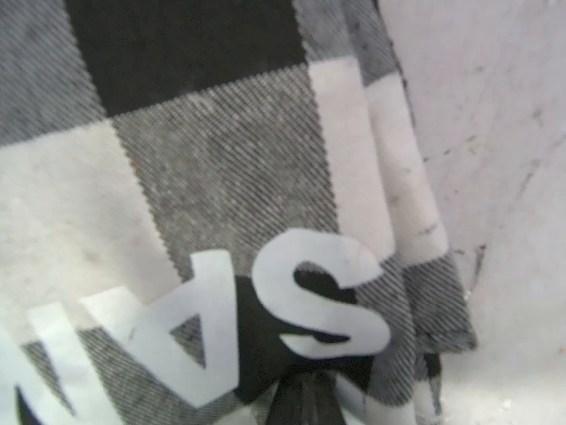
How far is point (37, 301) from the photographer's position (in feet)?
0.247

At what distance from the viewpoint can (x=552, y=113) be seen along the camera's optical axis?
77mm

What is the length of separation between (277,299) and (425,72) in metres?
0.064

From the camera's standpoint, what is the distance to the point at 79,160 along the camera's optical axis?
67 mm

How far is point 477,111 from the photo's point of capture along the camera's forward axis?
0.265ft

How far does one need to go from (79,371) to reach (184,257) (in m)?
0.036

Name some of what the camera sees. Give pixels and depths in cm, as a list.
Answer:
- shirt [88,120]: 6.6 cm

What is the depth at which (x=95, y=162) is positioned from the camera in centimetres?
6.7

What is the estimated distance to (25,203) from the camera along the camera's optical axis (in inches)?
2.71

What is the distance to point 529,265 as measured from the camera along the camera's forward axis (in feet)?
0.281

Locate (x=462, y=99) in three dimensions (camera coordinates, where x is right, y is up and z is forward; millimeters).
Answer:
(45, 27, 81)

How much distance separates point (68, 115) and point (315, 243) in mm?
53

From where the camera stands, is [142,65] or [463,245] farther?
[463,245]

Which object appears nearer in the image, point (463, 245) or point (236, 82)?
point (236, 82)

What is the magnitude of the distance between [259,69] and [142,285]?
0.049 m

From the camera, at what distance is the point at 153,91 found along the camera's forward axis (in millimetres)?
65

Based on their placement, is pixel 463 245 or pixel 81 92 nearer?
pixel 81 92

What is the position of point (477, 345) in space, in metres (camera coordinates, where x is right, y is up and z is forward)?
(0.056, -0.036, 0.094)
